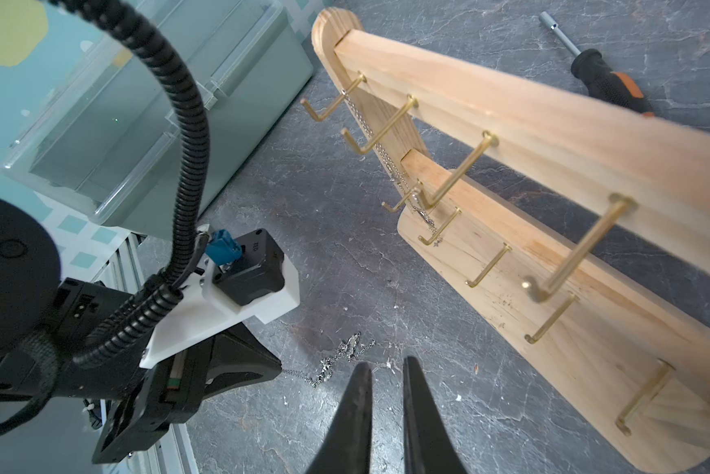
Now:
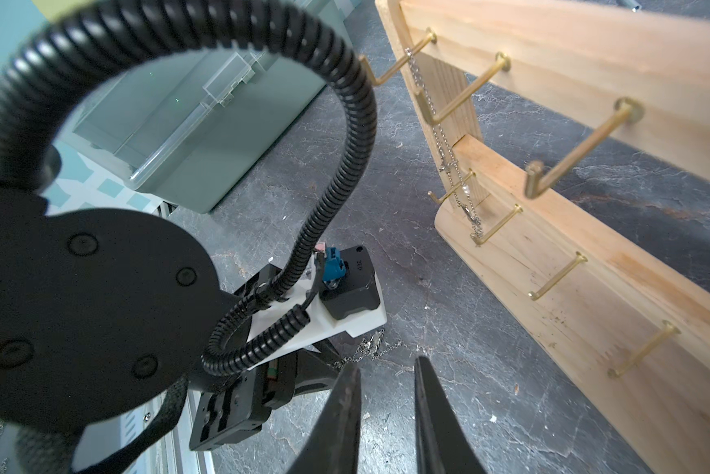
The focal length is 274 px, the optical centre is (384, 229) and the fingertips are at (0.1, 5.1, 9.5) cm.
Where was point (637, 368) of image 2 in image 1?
[567, 335]
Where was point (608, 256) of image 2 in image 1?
[524, 244]
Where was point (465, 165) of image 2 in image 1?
[413, 176]
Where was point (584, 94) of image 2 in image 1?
[465, 127]
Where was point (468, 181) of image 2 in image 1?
[419, 189]
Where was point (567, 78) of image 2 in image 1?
[452, 115]
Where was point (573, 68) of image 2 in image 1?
[453, 109]
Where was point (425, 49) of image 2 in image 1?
[360, 86]
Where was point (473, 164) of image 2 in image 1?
[418, 175]
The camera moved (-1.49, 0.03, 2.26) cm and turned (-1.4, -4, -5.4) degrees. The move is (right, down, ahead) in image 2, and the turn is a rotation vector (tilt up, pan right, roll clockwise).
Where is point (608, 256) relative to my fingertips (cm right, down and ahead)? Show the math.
In image 1: (524, 244)
Lens distortion: small
Corrected for the turn = (524, 244) rotated by (1.4, 4, 5.4) degrees = (547, 252)
Parallax in x = 547 − 608 = -61 px
Pixels from centre = 547 − 384 = 163 px
Depth = (focal length × move right − pixels from centre × move ahead) ÷ parallax = (274 × (-1.49) − 163 × 2.26) ÷ (-61) = (-408.26 − 368.38) ÷ (-61) = -776.64 ÷ (-61) = 12.7 cm
Right of the camera = (x − centre x) × depth ÷ focal length = (608 − 384) × 12.7 ÷ 274 = 10.4 cm
Down from the camera = (y − centre y) × depth ÷ focal length = (256 − 229) × 12.7 ÷ 274 = 1.3 cm
From the fingertips = (right, down, depth) − fingertips = (10.4, 1.3, 12.7) − (0.1, 5.1, 9.5) = (10.3, -3.8, 3.2) cm
Would closing now pinch that exact spot? no
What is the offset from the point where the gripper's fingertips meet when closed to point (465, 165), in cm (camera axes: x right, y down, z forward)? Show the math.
In image 1: (413, 176)
Lens distortion: small
Corrected for the turn = (413, 176) rotated by (1.4, 4, 5.4) degrees = (438, 172)
Parallax in x = 438 − 465 = -27 px
Pixels from centre = 438 − 384 = 54 px
Depth = (focal length × move right − pixels from centre × move ahead) ÷ parallax = (274 × (-1.49) − 54 × 2.26) ÷ (-27) = (-408.26 − 122.04) ÷ (-27) = -530.3 ÷ (-27) = 19.6 cm
Right of the camera ≈ 5.8 cm
Down from the camera ≈ -4.3 cm
From the fingertips = (right, down, depth) − fingertips = (5.8, -4.3, 19.6) − (0.1, 5.1, 9.5) = (5.7, -9.4, 10.1) cm
Would closing now pinch that exact spot? no
